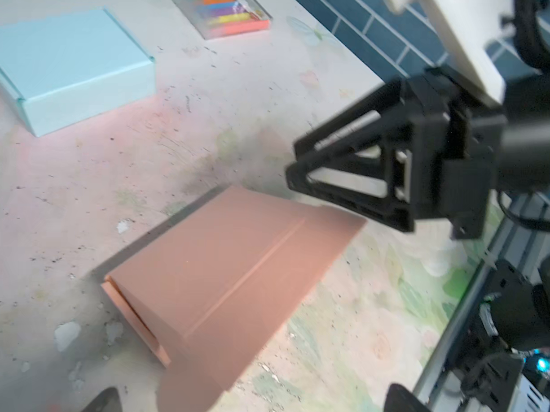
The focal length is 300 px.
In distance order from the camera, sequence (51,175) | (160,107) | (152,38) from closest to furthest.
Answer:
1. (51,175)
2. (160,107)
3. (152,38)

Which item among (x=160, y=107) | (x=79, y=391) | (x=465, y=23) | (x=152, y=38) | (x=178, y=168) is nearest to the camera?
(x=465, y=23)

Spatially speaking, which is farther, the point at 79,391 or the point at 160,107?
the point at 160,107

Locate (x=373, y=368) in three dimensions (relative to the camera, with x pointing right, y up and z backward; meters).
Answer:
(0.100, -0.157, -0.310)

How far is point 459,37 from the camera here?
0.148 m

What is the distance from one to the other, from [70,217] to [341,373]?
30.0 cm

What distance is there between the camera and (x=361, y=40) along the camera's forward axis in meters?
0.682

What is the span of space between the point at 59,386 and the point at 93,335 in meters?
0.039

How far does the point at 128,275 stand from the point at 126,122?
207 mm

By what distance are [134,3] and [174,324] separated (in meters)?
0.495

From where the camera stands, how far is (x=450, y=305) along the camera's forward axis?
39.1cm

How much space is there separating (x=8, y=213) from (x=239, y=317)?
24.6cm

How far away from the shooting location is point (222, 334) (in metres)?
0.163

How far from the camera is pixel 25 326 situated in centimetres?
22.0

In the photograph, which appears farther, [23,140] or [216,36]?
[216,36]

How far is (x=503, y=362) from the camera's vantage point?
0.360 m

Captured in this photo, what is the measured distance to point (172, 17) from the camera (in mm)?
488

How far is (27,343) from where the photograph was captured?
0.215 metres

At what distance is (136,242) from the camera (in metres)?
0.286

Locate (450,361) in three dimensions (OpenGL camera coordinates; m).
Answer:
(0.194, -0.163, -0.344)

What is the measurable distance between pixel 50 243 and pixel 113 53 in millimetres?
215

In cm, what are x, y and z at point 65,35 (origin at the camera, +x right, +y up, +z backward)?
(-23.7, 17.8, -33.1)

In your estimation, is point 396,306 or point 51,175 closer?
point 51,175
